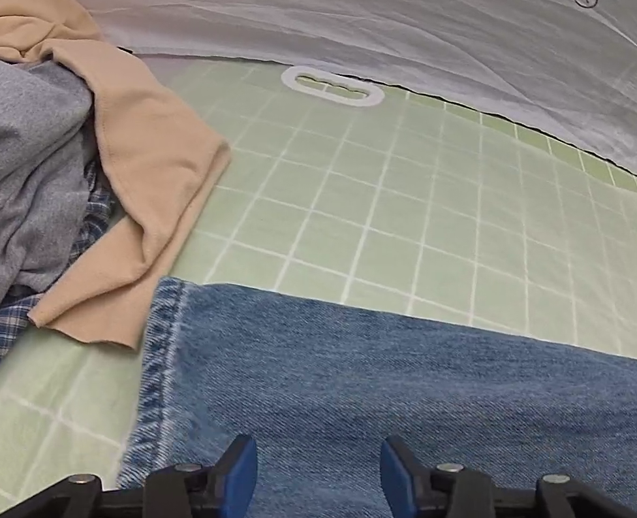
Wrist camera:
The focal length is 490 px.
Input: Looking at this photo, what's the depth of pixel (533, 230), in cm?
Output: 34.8 cm
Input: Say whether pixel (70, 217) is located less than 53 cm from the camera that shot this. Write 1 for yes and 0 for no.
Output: 1
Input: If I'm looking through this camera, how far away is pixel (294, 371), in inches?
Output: 8.5 in
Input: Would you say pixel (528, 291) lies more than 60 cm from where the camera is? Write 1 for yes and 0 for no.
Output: 0
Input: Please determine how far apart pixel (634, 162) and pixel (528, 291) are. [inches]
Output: 12.0 in
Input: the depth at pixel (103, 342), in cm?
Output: 23.5 cm
